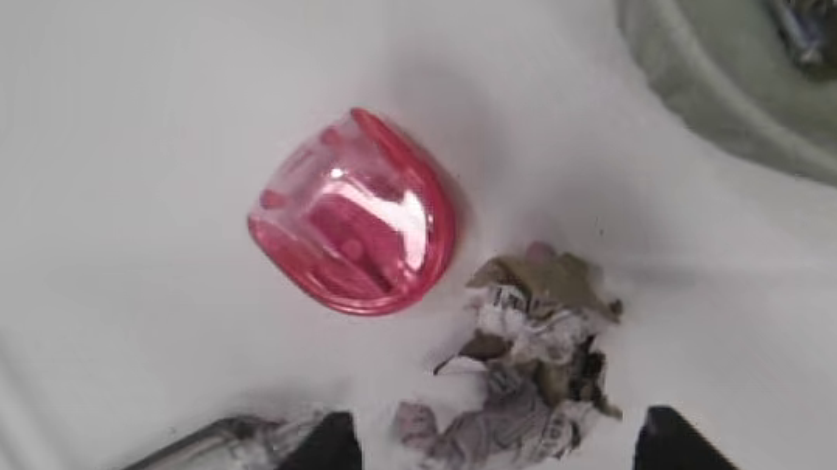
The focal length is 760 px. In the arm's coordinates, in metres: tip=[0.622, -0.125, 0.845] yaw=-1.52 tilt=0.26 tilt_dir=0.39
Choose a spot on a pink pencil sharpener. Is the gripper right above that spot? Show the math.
Pink pencil sharpener: pixel (354, 211)
Going straight down, the gripper lands at: (505, 361)
Error right in the picture ≈ -0.031 m
Error up in the picture ≈ 0.031 m
Picture right, in the arm's axes = (cos(yaw), sin(yaw)) = (cos(-1.52), sin(-1.52)) = (0.051, -0.999)
Picture up, in the arm's axes = (-sin(yaw), cos(yaw)) = (0.999, 0.051)
Move = error right × picture right + error up × picture up = -0.031 × (0.051, -0.999) + 0.031 × (0.999, 0.051) = (0.029, 0.033) m
Target = tip + move = (0.622, -0.125) + (0.029, 0.033) = (0.651, -0.092) m
Distance to move = √(0.029² + 0.033²) = 0.044 m
Lined up (within 0.02 m)? 0.044 ≥ 0.02, so no
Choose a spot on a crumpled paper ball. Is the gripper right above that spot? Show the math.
Crumpled paper ball: pixel (513, 379)
Going straight down, the gripper lands at: (505, 361)
Error right in the picture ≈ 0.002 m
Error up in the picture ≈ -0.004 m
Picture right, in the arm's axes = (cos(yaw), sin(yaw)) = (cos(-1.52), sin(-1.52)) = (0.051, -0.999)
Picture up, in the arm's axes = (-sin(yaw), cos(yaw)) = (0.999, 0.051)
Move = error right × picture right + error up × picture up = 0.002 × (0.051, -0.999) + (-0.004) × (0.999, 0.051) = (-0.004, -0.002) m
Target = tip + move = (0.622, -0.125) + (-0.004, -0.002) = (0.618, -0.127) m
Distance to move = √((-0.004)² + (-0.002)²) = 0.004 m
Lined up (within 0.02 m)? 0.004 < 0.02, so yes
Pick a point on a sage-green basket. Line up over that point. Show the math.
Sage-green basket: pixel (699, 76)
Going straight down, the gripper lands at: (505, 361)
Error right in the picture ≈ 0.041 m
Error up in the picture ≈ 0.059 m
Picture right, in the arm's axes = (cos(yaw), sin(yaw)) = (cos(-1.52), sin(-1.52)) = (0.051, -0.999)
Picture up, in the arm's axes = (-sin(yaw), cos(yaw)) = (0.999, 0.051)
Move = error right × picture right + error up × picture up = 0.041 × (0.051, -0.999) + 0.059 × (0.999, 0.051) = (0.061, -0.038) m
Target = tip + move = (0.622, -0.125) + (0.061, -0.038) = (0.683, -0.163) m
Distance to move = √(0.061² + (-0.038)²) = 0.072 m
Already lined up (within 0.02 m)? 0.072 ≥ 0.02, so no
